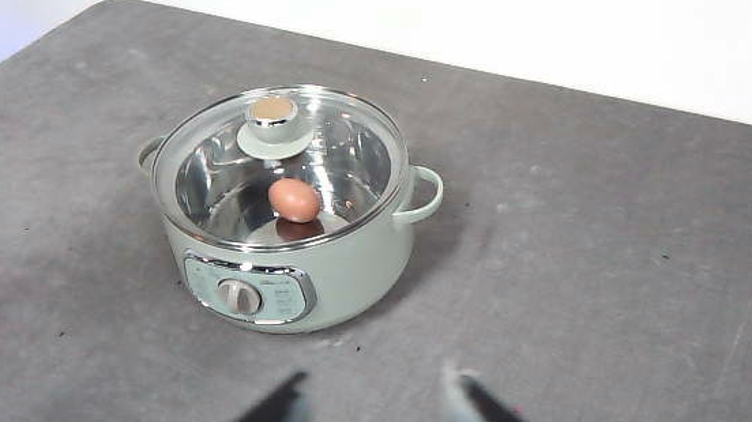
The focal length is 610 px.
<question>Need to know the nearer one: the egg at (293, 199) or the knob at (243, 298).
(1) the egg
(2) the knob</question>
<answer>2</answer>
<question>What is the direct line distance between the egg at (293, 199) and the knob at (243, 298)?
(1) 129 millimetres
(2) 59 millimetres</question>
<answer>1</answer>
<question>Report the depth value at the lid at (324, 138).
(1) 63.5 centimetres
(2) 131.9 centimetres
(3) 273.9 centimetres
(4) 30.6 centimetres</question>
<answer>1</answer>
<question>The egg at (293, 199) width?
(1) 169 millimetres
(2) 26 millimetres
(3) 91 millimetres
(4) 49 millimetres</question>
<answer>4</answer>
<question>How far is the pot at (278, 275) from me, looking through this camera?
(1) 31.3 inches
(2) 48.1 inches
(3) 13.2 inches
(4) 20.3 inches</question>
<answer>4</answer>
